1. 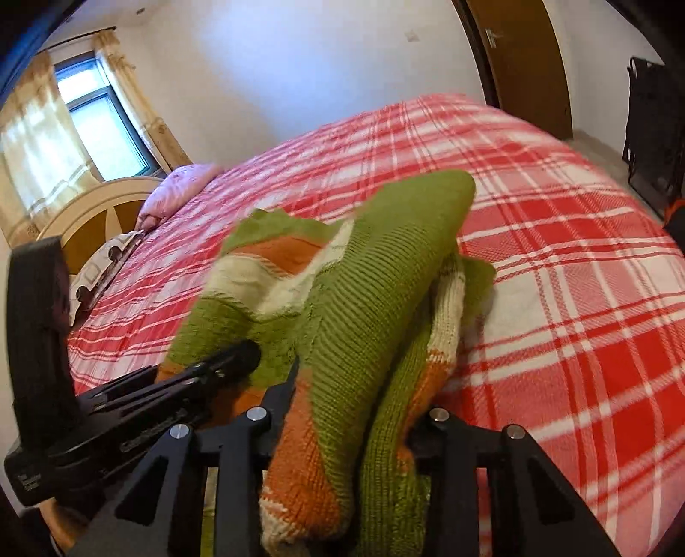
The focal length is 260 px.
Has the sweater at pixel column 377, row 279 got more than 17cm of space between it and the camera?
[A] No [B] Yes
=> A
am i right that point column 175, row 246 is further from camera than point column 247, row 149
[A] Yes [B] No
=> B
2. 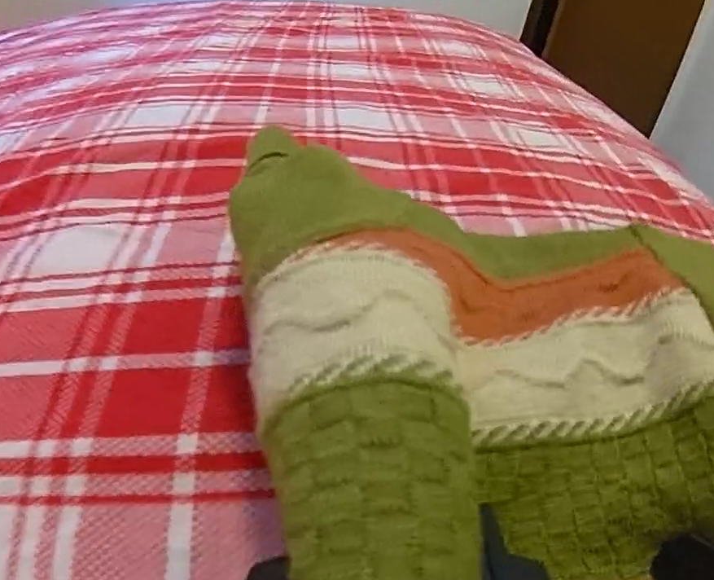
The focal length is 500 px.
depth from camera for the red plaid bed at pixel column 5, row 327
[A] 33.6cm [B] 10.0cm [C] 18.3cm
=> C
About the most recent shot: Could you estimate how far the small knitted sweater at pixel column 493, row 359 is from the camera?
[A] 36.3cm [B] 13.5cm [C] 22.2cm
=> B
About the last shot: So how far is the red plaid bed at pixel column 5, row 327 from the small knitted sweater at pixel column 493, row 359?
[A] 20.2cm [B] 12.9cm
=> A
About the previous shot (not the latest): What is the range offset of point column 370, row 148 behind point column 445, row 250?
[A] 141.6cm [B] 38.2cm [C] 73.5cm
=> B
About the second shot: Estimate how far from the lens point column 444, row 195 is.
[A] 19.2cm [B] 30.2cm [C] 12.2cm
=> B
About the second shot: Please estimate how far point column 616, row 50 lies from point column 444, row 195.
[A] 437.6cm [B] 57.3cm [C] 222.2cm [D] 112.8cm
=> C
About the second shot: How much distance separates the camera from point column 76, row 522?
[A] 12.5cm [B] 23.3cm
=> A
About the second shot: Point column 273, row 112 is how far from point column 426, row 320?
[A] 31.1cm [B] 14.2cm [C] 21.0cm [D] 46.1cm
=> A
